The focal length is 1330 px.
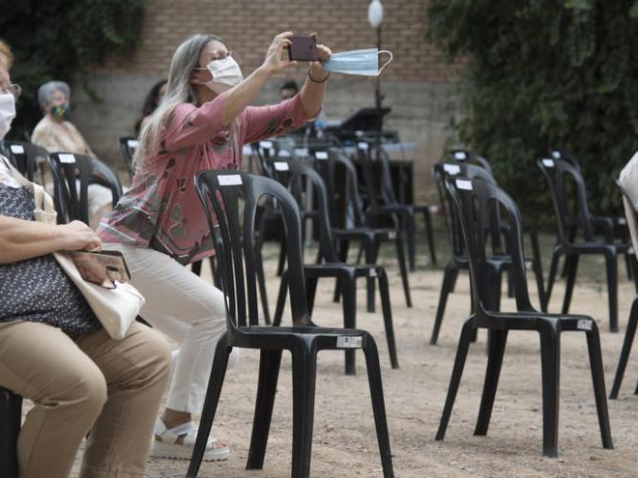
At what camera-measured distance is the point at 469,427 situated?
17.5 feet

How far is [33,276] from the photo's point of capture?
3.33 m

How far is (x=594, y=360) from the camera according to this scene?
4881mm

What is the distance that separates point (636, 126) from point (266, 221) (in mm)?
4081

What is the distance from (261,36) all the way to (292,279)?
12.9 meters

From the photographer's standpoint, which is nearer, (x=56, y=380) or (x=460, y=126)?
(x=56, y=380)

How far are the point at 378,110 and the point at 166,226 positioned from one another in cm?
920

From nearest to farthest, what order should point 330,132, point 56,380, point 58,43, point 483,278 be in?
point 56,380, point 483,278, point 330,132, point 58,43

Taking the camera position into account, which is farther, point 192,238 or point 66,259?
point 192,238

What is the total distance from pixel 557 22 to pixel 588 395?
816 cm

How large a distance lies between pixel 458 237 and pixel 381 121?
596 cm

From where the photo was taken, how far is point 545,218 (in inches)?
599

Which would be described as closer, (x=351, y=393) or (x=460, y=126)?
(x=351, y=393)

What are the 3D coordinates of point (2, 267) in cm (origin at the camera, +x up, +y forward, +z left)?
(-7, 329, 78)

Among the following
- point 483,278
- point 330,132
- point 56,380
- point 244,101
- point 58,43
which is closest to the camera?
point 56,380

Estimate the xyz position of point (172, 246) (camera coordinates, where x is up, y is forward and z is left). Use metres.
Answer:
(-0.03, 4.64, 0.51)

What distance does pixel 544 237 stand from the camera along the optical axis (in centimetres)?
1463

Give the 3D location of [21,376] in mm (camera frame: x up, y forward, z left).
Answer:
(-327, 3172, 707)

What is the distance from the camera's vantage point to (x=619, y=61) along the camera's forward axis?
13.7 meters

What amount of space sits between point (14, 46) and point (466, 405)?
45.4ft

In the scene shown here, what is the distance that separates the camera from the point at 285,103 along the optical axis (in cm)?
490

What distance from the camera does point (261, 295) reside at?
8123 mm

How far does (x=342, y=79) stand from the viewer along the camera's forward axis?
54.5ft
